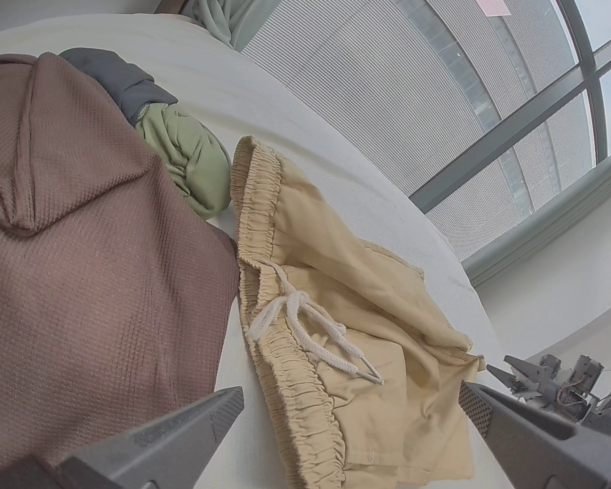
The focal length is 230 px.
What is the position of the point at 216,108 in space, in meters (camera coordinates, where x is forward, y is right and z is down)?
(0.351, -0.149, -0.221)

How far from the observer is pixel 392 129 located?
1156 mm

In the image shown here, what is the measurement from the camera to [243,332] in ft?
0.542

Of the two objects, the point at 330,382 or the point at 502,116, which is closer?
the point at 330,382

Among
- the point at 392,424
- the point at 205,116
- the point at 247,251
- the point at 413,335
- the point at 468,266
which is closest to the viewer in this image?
the point at 392,424

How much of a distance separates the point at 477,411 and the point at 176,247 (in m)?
0.189

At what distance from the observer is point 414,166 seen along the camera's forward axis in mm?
1296

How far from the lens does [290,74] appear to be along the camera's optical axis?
3.175ft

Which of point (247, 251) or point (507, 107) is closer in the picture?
point (247, 251)

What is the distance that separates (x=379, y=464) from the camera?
0.100 metres

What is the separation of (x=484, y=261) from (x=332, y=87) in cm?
161.2

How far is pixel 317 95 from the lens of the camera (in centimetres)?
104.4

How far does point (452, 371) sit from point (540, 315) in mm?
1811

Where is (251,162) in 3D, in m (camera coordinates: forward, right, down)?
(0.196, -0.047, -0.070)

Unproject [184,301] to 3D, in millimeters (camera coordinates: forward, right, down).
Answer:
(139, -78, 34)

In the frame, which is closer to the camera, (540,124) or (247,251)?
(247,251)

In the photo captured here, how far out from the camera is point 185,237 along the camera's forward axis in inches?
6.22

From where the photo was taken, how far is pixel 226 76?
1.630ft

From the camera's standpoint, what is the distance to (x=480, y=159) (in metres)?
1.096

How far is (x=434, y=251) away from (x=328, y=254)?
0.816 meters

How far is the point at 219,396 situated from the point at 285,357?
0.064 metres

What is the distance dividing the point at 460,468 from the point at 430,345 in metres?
0.191

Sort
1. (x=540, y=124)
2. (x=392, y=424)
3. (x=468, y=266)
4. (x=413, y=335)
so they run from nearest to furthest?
1. (x=392, y=424)
2. (x=413, y=335)
3. (x=540, y=124)
4. (x=468, y=266)
